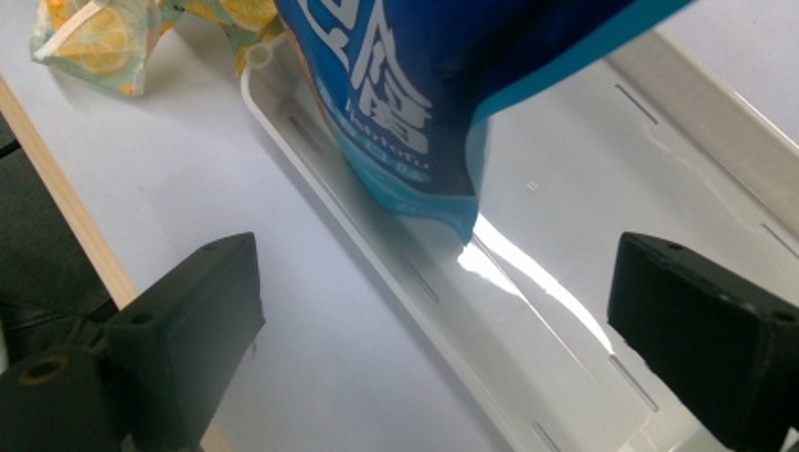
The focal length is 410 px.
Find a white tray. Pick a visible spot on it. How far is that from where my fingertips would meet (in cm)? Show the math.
Where the fingertips would meet: at (431, 249), depth ≈ 11.2 cm
White tray: at (598, 174), depth ≈ 24.5 cm
Forward = object depth - fingertip depth = 24.5 - 11.2 = 13.3 cm
Right of the fingertips ≈ 11.1 cm
Down from the fingertips ≈ -3.7 cm
Total distance = sqrt(forward^2 + right^2 + down^2) = sqrt(13.3^2 + 11.1^2 + (-3.7)^2) = 17.7 cm
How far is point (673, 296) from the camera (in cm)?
7.6
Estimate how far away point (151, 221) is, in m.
0.260
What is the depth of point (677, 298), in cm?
7.5
